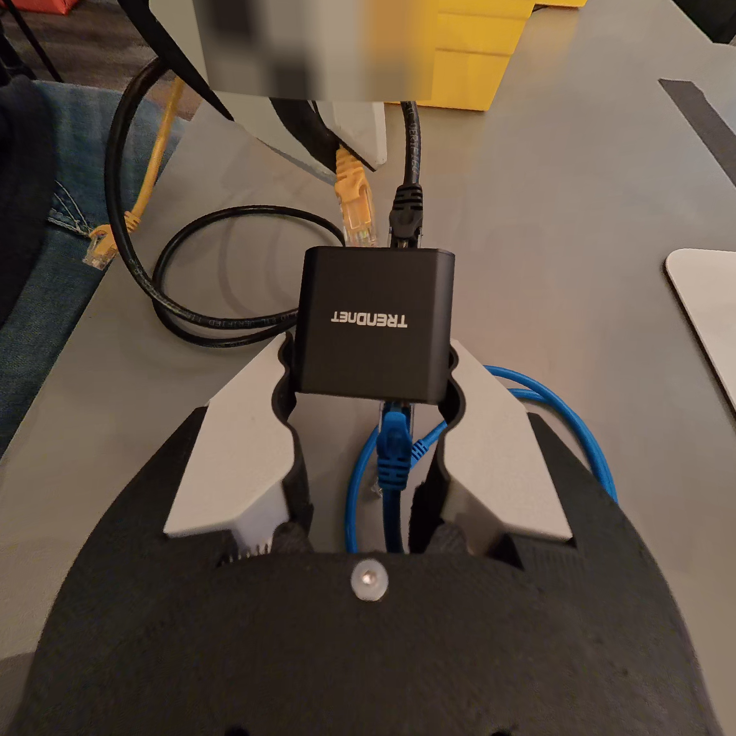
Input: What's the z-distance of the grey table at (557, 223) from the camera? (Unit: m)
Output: Close to 0.284 m.
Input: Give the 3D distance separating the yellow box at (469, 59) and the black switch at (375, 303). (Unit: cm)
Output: Roughly 37.6 cm in a straight line.
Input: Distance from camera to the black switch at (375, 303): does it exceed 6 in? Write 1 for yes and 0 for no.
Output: 0
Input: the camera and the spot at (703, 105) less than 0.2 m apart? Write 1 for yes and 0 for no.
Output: 0
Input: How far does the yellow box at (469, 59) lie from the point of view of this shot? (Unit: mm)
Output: Somewhere near 314 mm.
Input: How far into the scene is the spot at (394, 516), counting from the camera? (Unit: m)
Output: I'd estimate 0.108 m.
